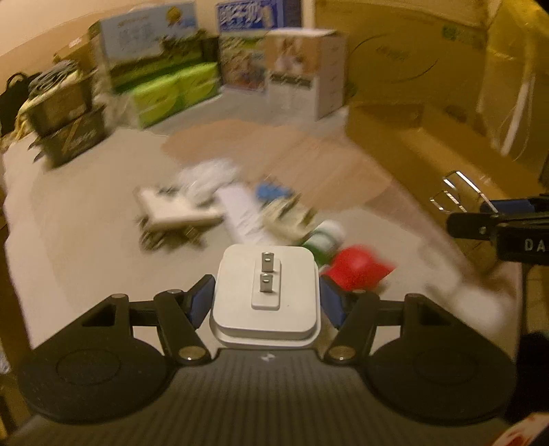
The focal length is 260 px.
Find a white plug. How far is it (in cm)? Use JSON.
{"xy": [267, 297], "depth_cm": 12.3}
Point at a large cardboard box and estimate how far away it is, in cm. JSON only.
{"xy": [410, 51], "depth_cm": 38.1}
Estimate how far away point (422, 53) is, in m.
0.367
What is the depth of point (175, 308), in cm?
8.5
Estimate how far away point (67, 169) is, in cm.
43.1
